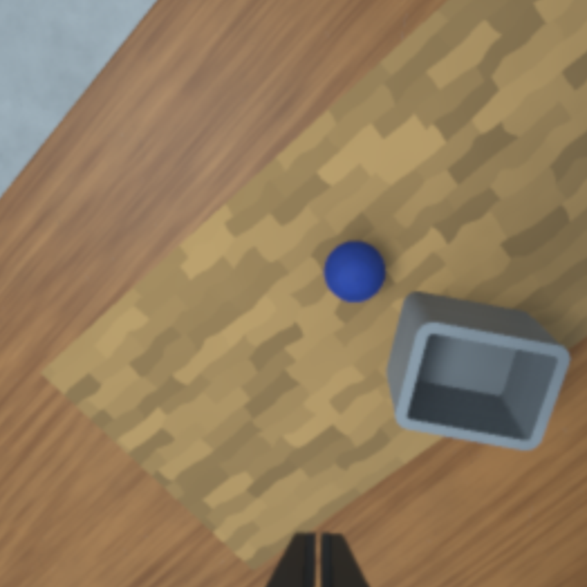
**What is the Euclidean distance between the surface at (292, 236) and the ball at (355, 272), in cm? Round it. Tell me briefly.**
roughly 6 centimetres

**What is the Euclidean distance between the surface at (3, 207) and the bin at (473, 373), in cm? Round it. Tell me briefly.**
roughly 34 centimetres

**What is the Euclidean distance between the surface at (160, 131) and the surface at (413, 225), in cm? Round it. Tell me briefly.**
roughly 17 centimetres

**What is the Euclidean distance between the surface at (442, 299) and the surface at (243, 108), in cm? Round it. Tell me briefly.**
roughly 18 centimetres

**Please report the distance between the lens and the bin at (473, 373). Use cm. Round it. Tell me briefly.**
About 41 centimetres from the camera.

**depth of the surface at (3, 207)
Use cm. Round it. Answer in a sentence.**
It's about 40 centimetres away.

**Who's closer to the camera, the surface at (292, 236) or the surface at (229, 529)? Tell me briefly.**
the surface at (292, 236)

